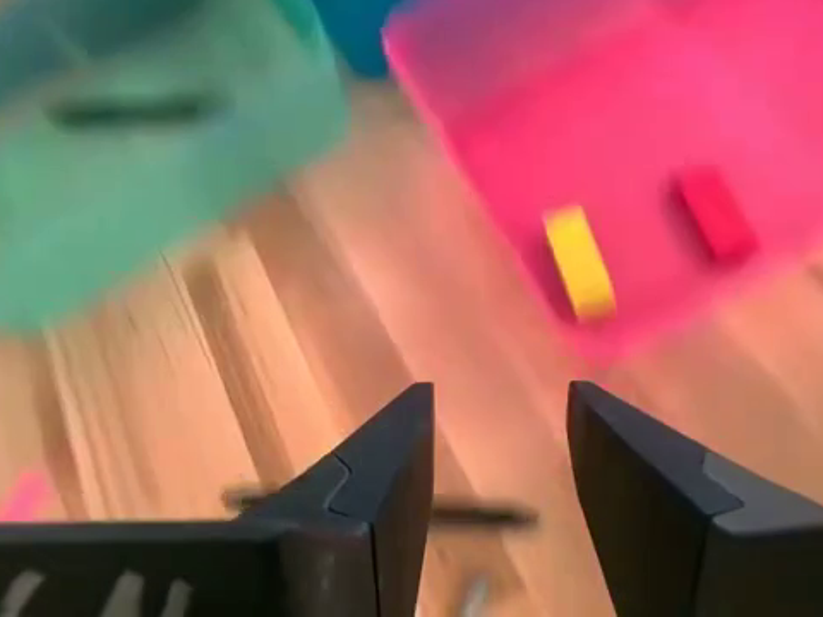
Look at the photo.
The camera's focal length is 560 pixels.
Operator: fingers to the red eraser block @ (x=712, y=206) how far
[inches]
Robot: It's 7.9 inches.
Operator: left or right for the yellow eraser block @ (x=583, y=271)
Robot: I'd say right.
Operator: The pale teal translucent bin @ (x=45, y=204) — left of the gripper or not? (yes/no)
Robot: Yes.
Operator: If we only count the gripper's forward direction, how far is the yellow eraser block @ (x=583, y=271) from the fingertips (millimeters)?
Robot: About 156 millimeters, forward only.
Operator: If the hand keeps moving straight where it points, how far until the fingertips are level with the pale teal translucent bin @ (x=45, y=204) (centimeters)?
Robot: 26.1 centimeters or so.
